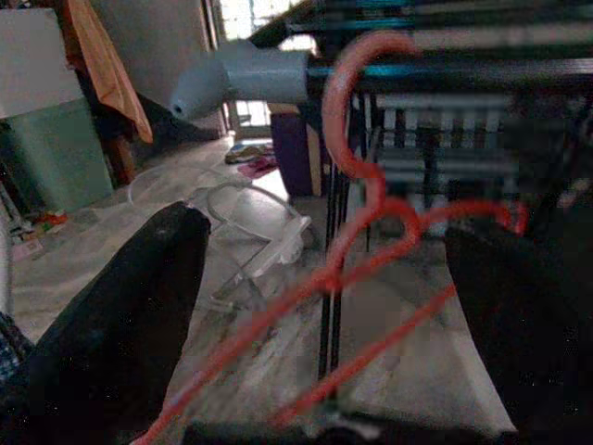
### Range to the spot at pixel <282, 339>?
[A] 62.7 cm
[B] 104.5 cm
B

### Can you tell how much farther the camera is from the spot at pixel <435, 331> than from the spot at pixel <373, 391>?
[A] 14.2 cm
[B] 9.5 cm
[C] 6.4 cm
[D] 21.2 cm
A

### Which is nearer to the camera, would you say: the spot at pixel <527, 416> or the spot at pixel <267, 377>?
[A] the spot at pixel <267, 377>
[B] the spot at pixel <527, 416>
B

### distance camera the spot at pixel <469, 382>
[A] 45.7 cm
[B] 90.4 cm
B

